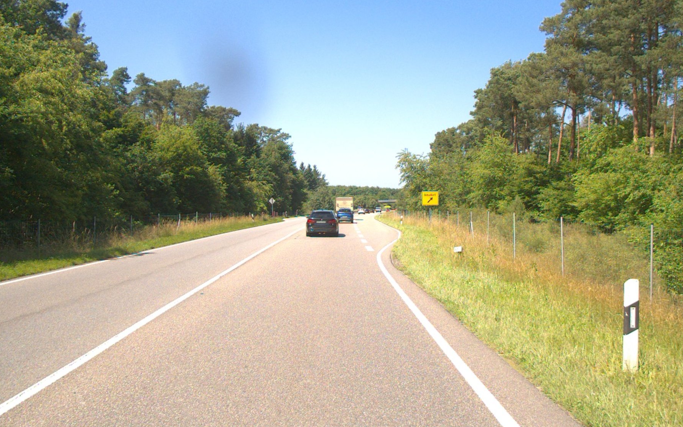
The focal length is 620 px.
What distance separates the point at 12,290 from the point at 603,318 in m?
10.1

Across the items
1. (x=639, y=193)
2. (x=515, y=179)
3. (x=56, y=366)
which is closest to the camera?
(x=56, y=366)

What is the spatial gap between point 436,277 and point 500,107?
67.9 meters

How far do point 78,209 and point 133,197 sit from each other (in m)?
20.1

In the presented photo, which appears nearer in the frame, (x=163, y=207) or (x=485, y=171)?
(x=163, y=207)

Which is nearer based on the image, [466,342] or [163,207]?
[466,342]

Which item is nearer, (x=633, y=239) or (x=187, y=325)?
(x=187, y=325)

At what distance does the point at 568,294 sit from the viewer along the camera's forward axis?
10.4m

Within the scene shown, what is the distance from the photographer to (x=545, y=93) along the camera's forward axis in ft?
173

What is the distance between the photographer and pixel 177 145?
55564 millimetres

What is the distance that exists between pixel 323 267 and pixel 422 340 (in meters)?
9.25

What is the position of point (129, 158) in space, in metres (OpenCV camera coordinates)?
(-17.35, -4.28, 50.36)

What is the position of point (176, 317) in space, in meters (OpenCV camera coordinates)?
(-2.32, 1.39, 8.67)

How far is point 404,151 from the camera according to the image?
242 ft

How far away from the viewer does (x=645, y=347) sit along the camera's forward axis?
7020 mm

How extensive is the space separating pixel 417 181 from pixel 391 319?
62083 mm

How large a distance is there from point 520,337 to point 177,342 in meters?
3.96

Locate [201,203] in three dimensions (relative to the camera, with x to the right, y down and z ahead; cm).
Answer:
(-1359, -93, 5969)

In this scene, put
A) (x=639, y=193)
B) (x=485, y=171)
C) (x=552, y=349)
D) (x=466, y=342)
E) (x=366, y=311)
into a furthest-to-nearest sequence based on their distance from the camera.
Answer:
(x=485, y=171), (x=639, y=193), (x=366, y=311), (x=466, y=342), (x=552, y=349)

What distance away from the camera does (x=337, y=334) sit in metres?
7.68

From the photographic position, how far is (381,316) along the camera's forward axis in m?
8.88

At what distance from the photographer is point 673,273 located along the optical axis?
14340 mm

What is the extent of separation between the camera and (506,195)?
59758 mm
